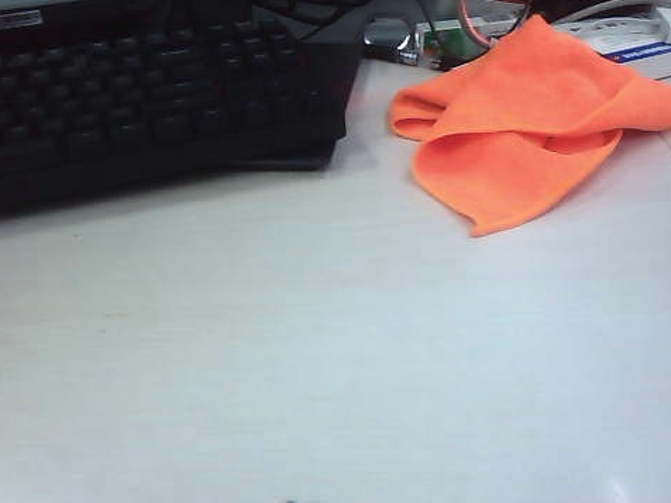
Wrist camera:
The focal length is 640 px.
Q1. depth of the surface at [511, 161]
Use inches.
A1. Looking through the camera, the surface at [511, 161] is about 15.1 in away.

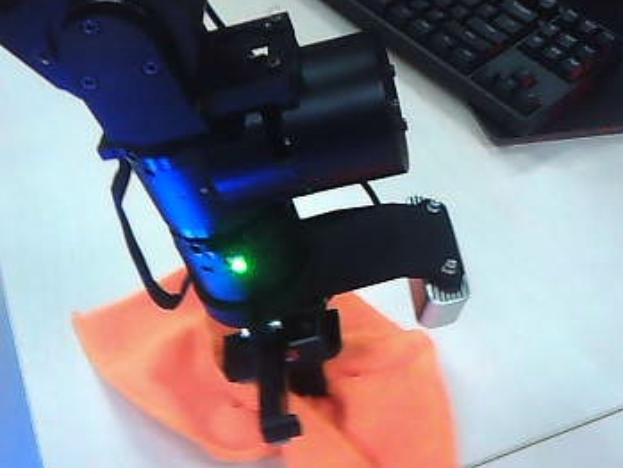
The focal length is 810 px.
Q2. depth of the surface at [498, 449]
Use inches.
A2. Looking through the camera, the surface at [498, 449] is about 18.5 in away.

